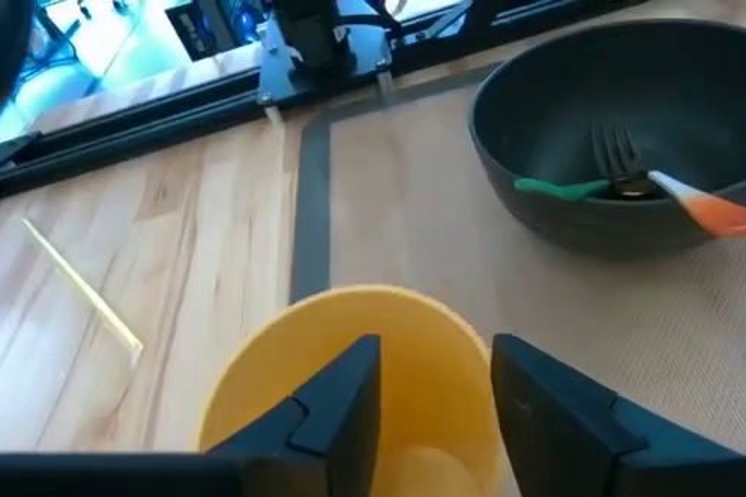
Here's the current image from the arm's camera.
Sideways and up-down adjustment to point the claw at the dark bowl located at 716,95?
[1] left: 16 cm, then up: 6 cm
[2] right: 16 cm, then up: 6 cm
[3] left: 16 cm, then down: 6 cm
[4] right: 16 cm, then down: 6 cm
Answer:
2
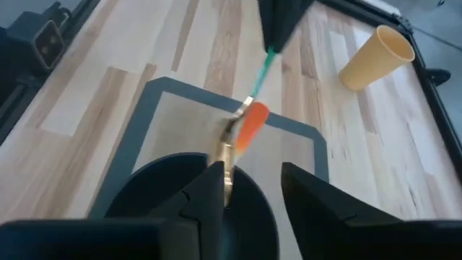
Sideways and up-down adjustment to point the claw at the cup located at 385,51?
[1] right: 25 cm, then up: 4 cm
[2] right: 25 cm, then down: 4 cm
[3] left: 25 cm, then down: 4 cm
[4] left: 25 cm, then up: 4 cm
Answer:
1
